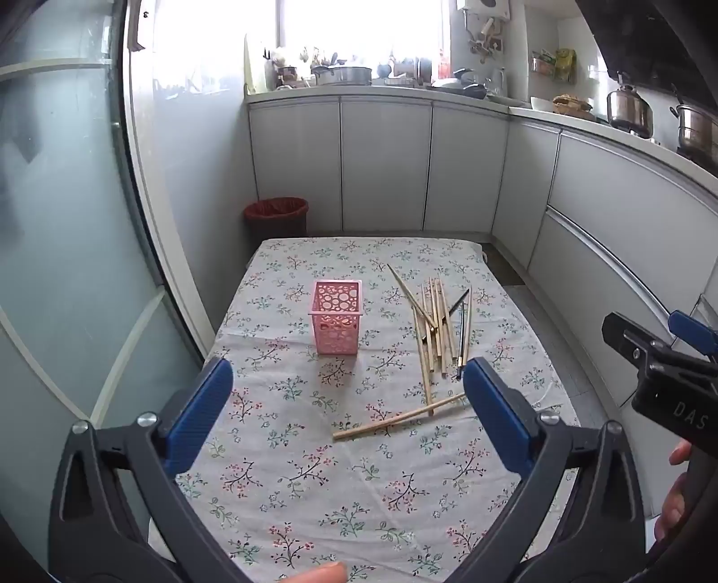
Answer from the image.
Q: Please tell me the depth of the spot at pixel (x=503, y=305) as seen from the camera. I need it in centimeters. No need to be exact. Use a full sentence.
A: Looking through the camera, the spot at pixel (x=503, y=305) is about 52 cm away.
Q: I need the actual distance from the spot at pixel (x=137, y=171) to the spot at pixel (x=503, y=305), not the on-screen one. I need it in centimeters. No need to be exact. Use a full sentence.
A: In the real scene, the spot at pixel (x=137, y=171) and the spot at pixel (x=503, y=305) are separated by 70 cm, point to point.
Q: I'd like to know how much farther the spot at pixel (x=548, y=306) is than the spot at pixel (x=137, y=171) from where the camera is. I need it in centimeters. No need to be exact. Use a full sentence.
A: The spot at pixel (x=548, y=306) sits deeper in the scene than the spot at pixel (x=137, y=171), by 64 cm.
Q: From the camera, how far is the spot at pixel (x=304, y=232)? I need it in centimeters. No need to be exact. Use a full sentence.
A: The camera depth at the spot at pixel (x=304, y=232) is 110 cm.
